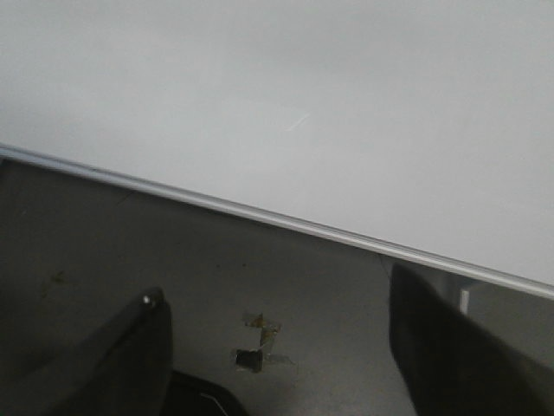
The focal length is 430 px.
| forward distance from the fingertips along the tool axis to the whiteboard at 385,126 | 0.258 m |
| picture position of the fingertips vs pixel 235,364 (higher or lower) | higher |
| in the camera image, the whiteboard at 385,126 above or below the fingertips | above |
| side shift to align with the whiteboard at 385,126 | right 0.088 m |
